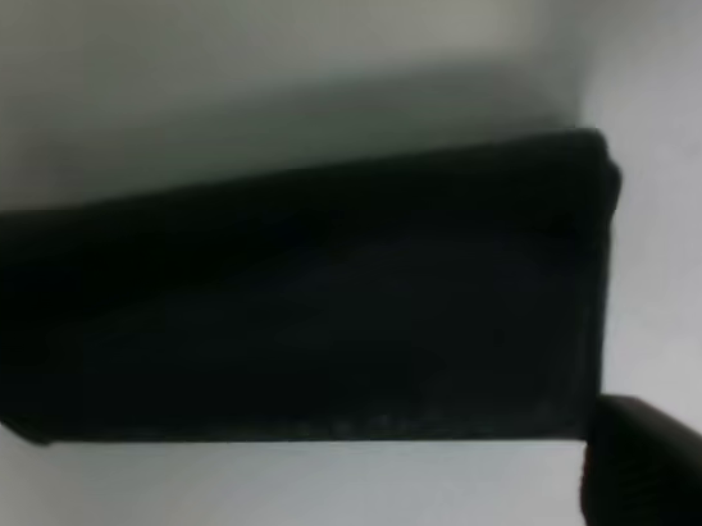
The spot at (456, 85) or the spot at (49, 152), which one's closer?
the spot at (456, 85)

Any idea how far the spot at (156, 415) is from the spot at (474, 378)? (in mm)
86 mm

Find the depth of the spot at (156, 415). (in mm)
210 mm

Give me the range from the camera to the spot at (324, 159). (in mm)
201 mm

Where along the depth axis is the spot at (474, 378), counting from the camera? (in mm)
187 mm

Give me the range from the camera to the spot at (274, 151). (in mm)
203 mm

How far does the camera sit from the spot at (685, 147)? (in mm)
181 mm

